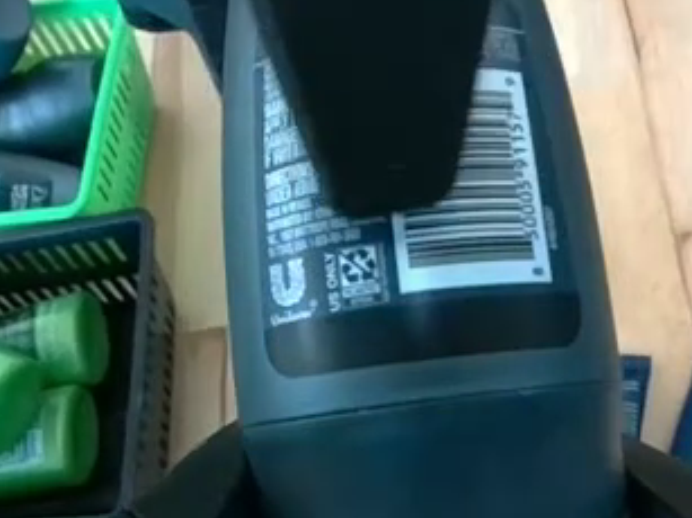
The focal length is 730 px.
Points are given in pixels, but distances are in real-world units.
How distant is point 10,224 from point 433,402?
0.815 feet

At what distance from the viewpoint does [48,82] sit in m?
0.324

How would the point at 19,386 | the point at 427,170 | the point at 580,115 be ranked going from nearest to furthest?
1. the point at 427,170
2. the point at 19,386
3. the point at 580,115

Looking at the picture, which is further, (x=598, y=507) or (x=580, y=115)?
(x=580, y=115)

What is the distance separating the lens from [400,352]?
67mm

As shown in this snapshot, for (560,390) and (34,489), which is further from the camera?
(34,489)

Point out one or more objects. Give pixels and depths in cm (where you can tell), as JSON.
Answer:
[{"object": "green basket", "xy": [131, 113], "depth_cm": 32.8}, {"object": "black basket", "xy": [138, 305]}, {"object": "grey tube", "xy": [409, 248], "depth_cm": 7.0}]

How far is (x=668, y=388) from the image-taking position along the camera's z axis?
0.809 feet

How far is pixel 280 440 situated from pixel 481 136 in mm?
36

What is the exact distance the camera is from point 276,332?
0.073 m

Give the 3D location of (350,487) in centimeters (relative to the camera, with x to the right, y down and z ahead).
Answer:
(0.0, 2.2, 6.8)

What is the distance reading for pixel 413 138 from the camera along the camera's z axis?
0.063 m

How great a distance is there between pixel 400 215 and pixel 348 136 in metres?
0.012

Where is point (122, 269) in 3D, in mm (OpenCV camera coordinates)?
(-87, 4, 286)

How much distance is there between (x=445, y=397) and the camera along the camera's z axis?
0.217 feet

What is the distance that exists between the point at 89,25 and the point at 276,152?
0.955 ft

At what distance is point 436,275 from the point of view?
0.069 m

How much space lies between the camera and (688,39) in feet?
1.024
